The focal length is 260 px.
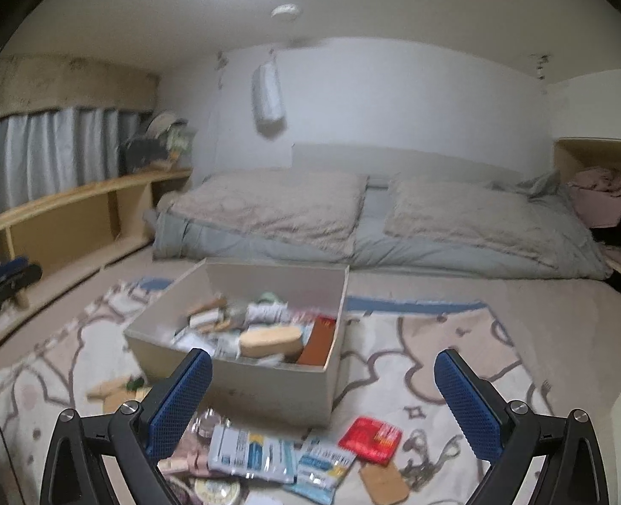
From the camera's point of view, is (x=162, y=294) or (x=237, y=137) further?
(x=237, y=137)

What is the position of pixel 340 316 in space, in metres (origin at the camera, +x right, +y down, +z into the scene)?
(0.039, 0.083, 0.334)

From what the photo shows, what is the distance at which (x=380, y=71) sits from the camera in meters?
0.974

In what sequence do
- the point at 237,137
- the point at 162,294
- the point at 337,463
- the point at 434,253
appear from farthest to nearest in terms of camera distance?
the point at 237,137, the point at 434,253, the point at 162,294, the point at 337,463

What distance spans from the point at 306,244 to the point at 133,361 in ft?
1.930

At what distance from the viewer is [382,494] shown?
17.5 centimetres

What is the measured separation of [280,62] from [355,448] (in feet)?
4.618

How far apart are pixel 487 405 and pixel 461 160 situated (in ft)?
4.154

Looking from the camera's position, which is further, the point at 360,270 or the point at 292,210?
the point at 292,210

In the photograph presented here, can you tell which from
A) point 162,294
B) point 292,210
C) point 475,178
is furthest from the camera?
point 475,178

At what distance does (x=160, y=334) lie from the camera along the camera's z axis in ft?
1.267

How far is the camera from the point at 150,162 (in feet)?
3.480

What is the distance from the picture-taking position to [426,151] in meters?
1.064

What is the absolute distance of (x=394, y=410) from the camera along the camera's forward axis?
11.66 inches

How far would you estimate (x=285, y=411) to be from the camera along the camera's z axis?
0.273 metres

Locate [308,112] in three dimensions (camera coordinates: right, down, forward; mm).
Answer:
(-16, -651, 1100)

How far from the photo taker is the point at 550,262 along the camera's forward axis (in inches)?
25.23

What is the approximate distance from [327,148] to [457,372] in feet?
3.863

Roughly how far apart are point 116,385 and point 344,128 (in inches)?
47.46

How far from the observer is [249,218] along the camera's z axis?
0.871 meters

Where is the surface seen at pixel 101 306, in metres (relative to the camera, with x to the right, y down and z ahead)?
(-0.517, 0.117, 0.484)

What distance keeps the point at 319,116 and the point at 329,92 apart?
12.9cm

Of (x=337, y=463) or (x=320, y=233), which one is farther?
(x=320, y=233)
